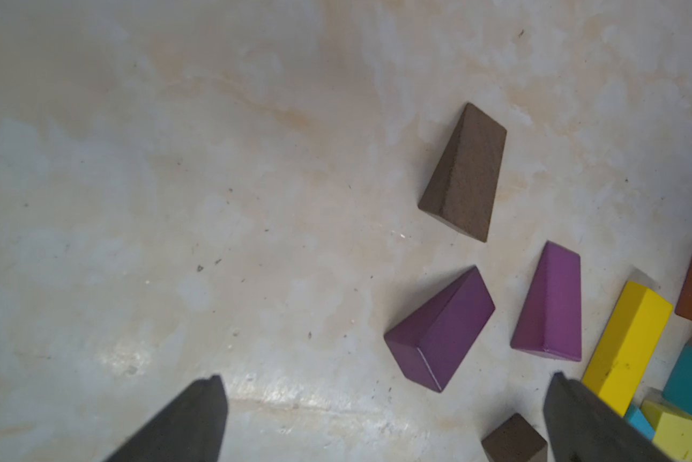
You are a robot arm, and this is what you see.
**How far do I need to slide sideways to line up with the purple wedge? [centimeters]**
3.3 to the right

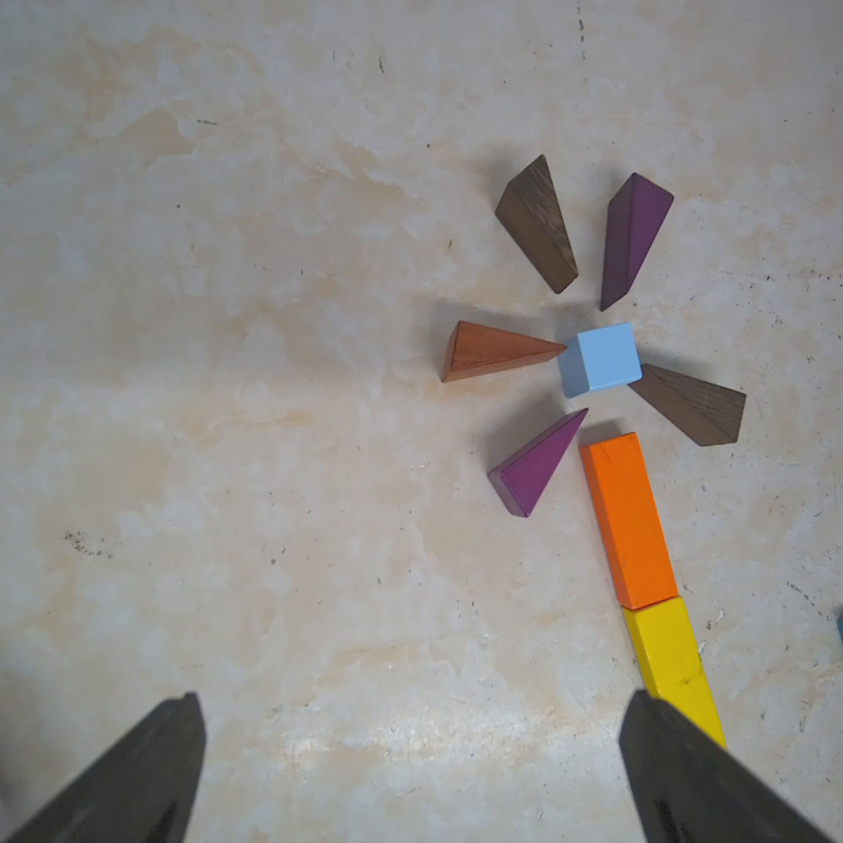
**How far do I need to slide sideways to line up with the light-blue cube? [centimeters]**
10.6 to the right

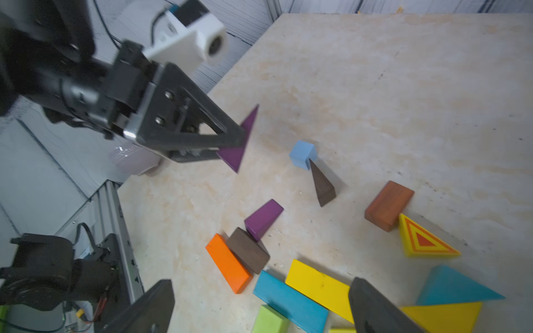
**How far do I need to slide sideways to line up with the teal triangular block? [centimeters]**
16.6 to the right

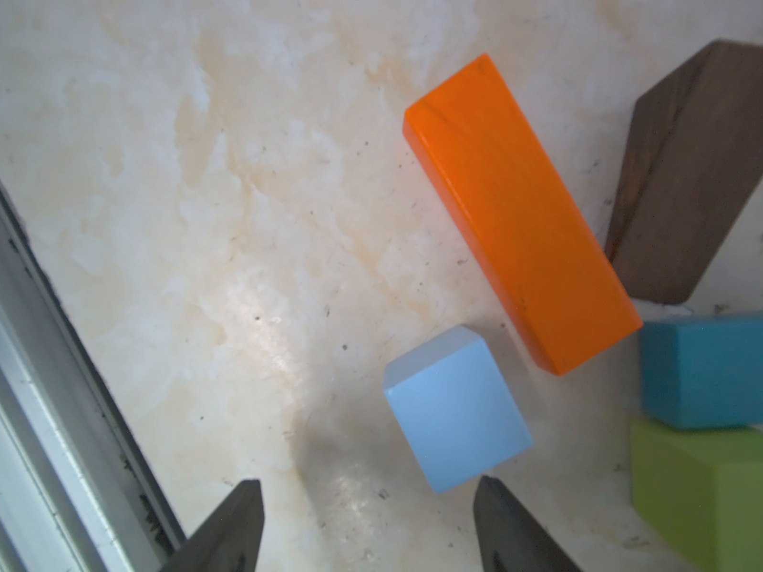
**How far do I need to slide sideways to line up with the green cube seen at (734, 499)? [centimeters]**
9.3 to the right

